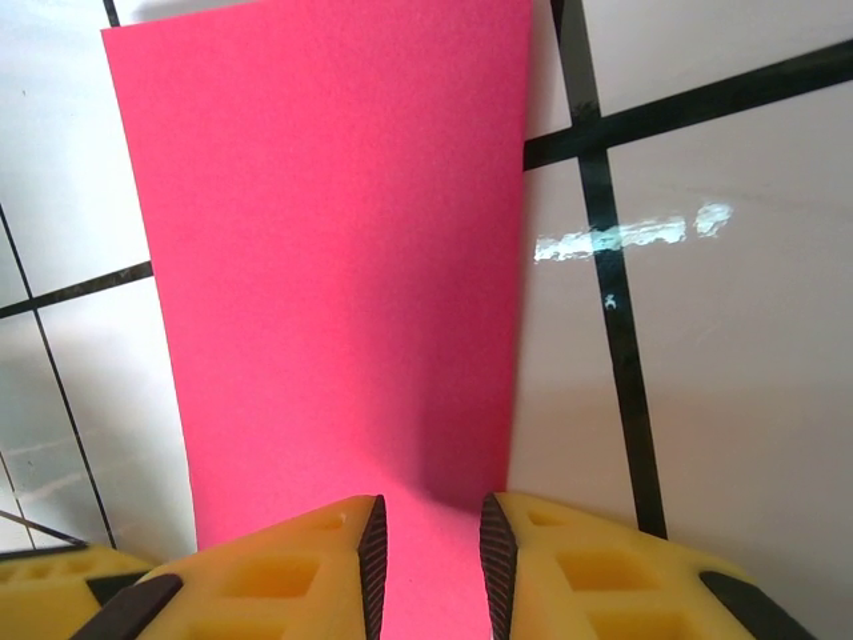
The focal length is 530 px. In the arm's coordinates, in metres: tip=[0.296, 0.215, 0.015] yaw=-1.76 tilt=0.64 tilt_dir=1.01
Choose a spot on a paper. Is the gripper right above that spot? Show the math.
Paper: pixel (335, 267)
Spot straight below the gripper: (453, 506)
Offset right in the picture: about -0.024 m
Offset up in the picture: about 0.042 m
Picture right, in the arm's axes = (cos(yaw), sin(yaw)) = (cos(-1.76), sin(-1.76)) = (-0.188, -0.982)
Picture up, in the arm's axes = (-sin(yaw), cos(yaw)) = (0.982, -0.188)
Move = offset right * picture right + offset up * picture up = -0.024 * (-0.188, -0.982) + 0.042 * (0.982, -0.188) = (0.046, 0.016) m
Target = tip + move = (0.296, 0.215) + (0.046, 0.016) = (0.342, 0.231) m
Length of the move = sqrt(0.046^2 + 0.016^2) = 0.049 m
Lined up (within 0.02 m)? 0.049 >= 0.02, so no
